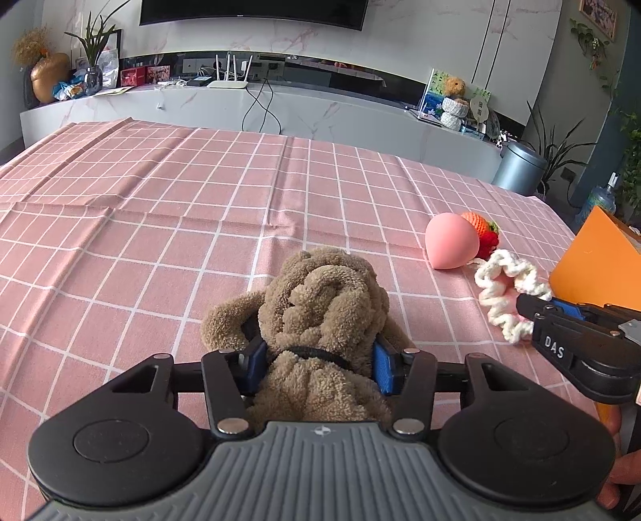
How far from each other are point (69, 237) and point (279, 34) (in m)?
1.560

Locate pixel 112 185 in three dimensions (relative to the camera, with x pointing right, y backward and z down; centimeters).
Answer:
(-24.5, -27.8, -9.7)

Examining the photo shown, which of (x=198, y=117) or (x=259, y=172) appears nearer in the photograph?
(x=259, y=172)

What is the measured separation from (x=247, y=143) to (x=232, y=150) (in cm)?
3.4

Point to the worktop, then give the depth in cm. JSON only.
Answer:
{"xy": [160, 208], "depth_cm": 26.0}

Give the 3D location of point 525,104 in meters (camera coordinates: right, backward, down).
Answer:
(1.271, -1.328, -1.023)

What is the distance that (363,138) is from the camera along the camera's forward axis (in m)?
1.370

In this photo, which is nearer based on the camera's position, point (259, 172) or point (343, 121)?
point (259, 172)

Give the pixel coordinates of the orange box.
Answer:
(596, 264)

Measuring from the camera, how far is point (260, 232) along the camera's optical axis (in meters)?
0.257

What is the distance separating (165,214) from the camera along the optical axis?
25.5cm

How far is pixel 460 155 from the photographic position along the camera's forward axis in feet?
4.555

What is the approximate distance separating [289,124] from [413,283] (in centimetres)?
131.7

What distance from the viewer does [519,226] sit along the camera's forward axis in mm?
385

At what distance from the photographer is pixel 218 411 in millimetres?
65

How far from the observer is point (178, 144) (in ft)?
1.248

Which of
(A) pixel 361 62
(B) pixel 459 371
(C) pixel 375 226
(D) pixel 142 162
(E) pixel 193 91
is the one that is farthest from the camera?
(A) pixel 361 62

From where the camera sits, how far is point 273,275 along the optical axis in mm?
220

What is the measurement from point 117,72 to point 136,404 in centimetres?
206.3
